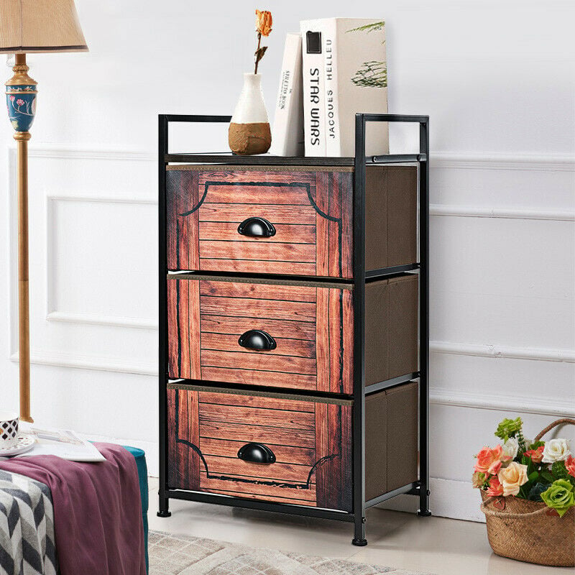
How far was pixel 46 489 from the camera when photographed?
3.19m

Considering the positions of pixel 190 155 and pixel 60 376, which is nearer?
pixel 190 155

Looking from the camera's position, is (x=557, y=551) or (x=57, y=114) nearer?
(x=557, y=551)

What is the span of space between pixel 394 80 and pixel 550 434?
1.11 metres

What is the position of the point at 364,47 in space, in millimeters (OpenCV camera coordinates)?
(209, -651, 4979)

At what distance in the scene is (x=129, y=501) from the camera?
3538 mm

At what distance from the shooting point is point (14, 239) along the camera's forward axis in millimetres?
6370

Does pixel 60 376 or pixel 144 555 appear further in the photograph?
pixel 60 376

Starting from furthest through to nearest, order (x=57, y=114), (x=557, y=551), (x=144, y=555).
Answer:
(x=57, y=114) → (x=557, y=551) → (x=144, y=555)

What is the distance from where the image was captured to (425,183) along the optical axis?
5.14 metres

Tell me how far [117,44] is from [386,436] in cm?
174

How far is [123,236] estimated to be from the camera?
19.8 feet

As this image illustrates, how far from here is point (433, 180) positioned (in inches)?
207

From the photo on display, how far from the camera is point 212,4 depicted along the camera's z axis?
5693 millimetres

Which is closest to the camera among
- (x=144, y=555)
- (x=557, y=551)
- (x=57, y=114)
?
(x=144, y=555)

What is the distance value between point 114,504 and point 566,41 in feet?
7.05

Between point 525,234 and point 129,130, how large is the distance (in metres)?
1.50

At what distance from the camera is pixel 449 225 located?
17.2 feet

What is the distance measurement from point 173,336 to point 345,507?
2.39 feet

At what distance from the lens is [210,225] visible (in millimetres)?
4976

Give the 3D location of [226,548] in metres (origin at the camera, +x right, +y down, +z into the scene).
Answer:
(-0.16, 0.68, 4.79)

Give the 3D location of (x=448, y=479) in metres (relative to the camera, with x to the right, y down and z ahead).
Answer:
(0.47, 0.56, 5.36)

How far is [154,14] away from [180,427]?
4.73 feet
